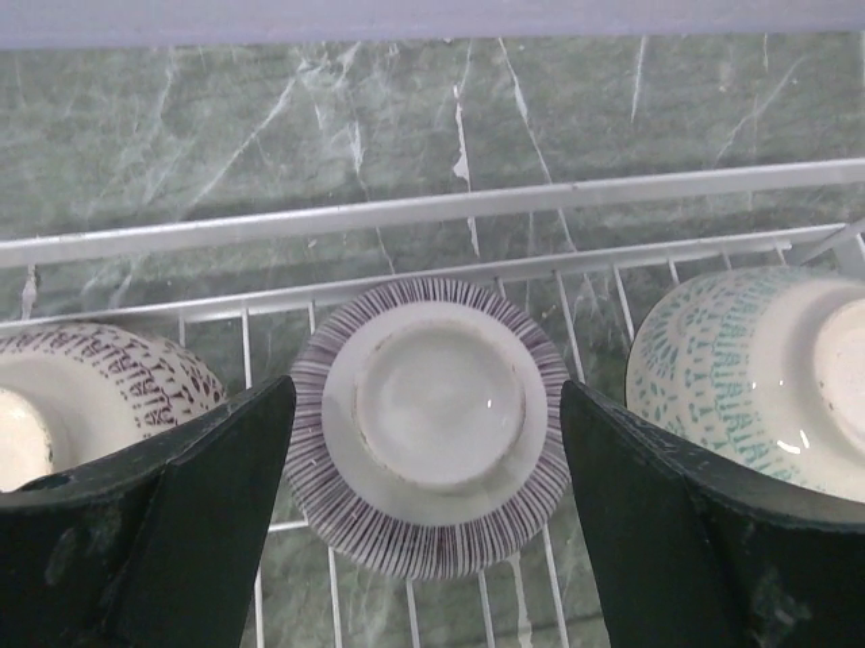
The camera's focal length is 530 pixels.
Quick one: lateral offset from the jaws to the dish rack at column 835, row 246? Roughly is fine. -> 0.18 metres right
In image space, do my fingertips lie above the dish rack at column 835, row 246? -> no
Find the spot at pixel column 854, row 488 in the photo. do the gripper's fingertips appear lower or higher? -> higher
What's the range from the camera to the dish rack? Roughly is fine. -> 0.24 metres
